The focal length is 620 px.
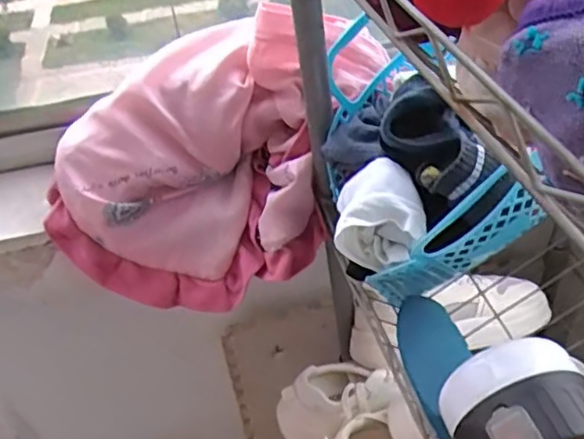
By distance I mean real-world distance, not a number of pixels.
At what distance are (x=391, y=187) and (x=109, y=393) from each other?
80.6 centimetres

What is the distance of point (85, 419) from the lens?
113.4cm

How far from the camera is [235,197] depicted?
0.674 meters

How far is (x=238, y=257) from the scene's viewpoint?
67.3cm

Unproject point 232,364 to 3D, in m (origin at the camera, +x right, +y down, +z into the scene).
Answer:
(-0.109, 0.264, 1.121)

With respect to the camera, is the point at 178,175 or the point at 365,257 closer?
the point at 365,257

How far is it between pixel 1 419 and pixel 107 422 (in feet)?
1.719

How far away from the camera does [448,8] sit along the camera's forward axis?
12.55 inches

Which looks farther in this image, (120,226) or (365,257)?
(120,226)

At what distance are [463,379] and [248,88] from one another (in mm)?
345

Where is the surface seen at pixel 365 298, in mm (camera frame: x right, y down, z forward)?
(67, 72, 565)

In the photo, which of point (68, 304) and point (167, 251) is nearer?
point (167, 251)

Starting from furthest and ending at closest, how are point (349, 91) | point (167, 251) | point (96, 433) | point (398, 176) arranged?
point (96, 433)
point (167, 251)
point (349, 91)
point (398, 176)

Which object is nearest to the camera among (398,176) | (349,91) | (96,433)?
(398,176)

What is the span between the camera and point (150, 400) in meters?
1.157

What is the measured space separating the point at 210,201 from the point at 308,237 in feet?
0.374

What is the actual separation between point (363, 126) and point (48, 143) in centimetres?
36.7

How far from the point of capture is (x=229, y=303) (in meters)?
0.673

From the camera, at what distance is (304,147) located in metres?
0.624

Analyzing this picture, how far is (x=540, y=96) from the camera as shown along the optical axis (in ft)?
0.848

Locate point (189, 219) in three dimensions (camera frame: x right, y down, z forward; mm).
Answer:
(-111, 0, 661)

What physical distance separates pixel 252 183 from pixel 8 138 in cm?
27.9

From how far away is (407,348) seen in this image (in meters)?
0.556
